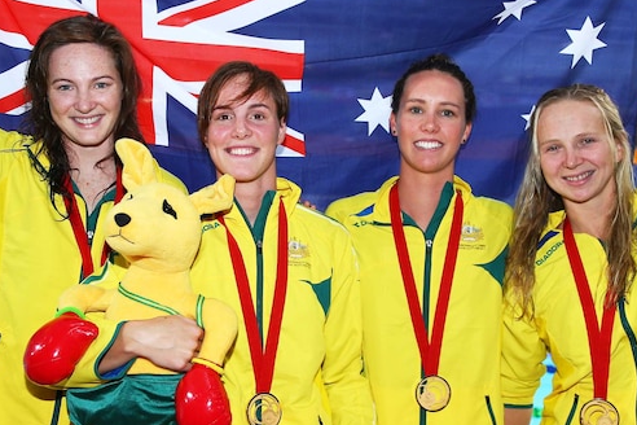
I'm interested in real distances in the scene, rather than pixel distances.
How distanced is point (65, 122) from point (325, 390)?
42.4 inches

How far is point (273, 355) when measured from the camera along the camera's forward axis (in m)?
1.93

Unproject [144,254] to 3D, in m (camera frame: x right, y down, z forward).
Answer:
(-0.42, 0.10, 1.75)

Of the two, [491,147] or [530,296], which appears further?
[491,147]

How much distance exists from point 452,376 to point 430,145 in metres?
0.70

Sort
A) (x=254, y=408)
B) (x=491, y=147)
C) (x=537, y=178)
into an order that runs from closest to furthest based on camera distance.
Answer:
(x=254, y=408)
(x=537, y=178)
(x=491, y=147)

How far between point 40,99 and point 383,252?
1.15 meters

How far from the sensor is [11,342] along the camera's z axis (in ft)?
6.82

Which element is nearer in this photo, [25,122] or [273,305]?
[273,305]

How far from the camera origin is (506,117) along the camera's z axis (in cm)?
310

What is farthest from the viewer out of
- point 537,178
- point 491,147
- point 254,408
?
point 491,147

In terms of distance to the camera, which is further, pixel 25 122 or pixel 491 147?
pixel 491 147

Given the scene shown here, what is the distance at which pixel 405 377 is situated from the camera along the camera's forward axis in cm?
217

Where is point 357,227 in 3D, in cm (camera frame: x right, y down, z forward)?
(13, 5, 236)

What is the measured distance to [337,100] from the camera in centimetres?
315

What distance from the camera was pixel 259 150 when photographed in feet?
6.76

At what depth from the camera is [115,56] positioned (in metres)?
2.21

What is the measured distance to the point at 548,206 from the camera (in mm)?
2283

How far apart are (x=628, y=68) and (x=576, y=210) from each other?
1085 mm

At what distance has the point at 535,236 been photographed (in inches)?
87.5

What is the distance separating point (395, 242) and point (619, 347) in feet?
2.29

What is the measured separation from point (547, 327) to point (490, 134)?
1.18 metres

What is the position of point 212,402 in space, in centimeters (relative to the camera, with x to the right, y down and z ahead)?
(-23, 41, 157)
